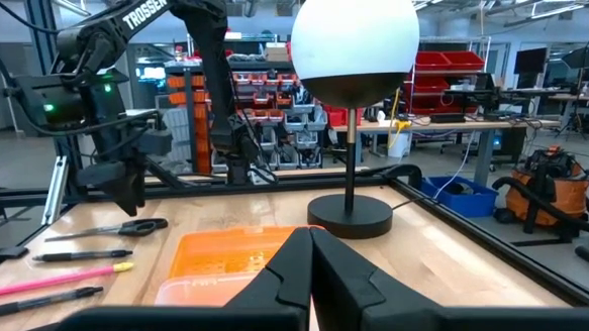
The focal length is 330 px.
Which direction, right or left from the camera's perspective, does the pink pencil seen at (118, 267) travel if someone pushes it directly toward the black pen seen at (6, 309)? left
If a scanner read the photo column by column starting from the left, which would it reach first: the pink pencil seen at (118, 267) or the black pen seen at (6, 309)? the black pen
